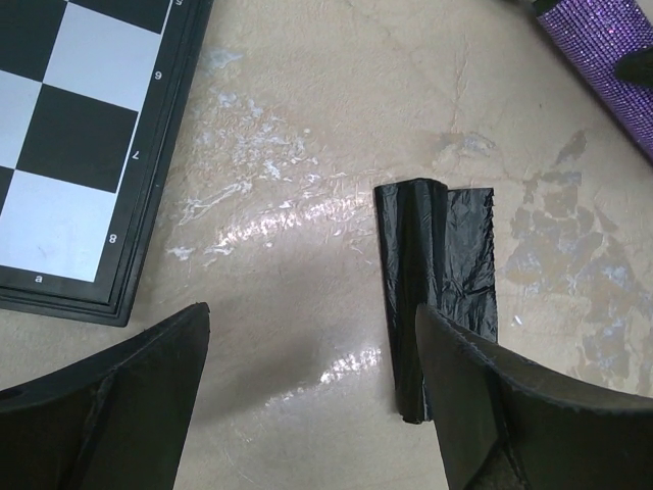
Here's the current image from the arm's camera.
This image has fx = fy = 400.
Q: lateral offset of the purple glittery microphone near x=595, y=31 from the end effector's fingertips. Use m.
Best guess: 0.158m to the right.
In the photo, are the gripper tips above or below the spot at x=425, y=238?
In the photo, the gripper tips are below the spot at x=425, y=238.
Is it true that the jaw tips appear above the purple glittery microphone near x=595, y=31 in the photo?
No.
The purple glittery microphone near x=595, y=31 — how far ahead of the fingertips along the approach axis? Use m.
Around 0.158m to go.
